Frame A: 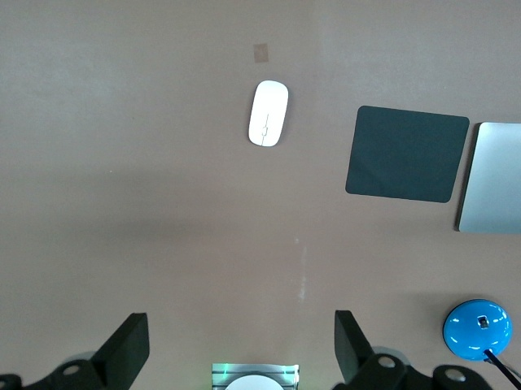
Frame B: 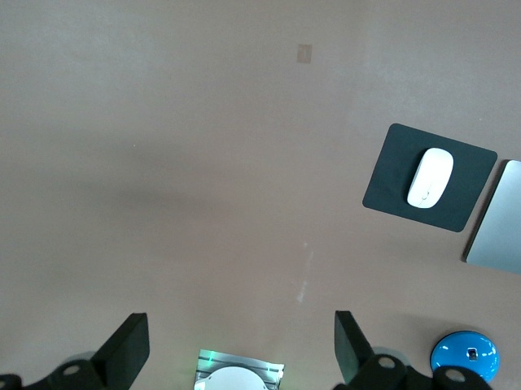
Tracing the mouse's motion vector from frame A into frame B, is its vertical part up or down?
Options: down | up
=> down
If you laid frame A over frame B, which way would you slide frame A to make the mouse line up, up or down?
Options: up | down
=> down
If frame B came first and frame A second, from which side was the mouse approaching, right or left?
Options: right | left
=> right
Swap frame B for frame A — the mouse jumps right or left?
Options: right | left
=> left
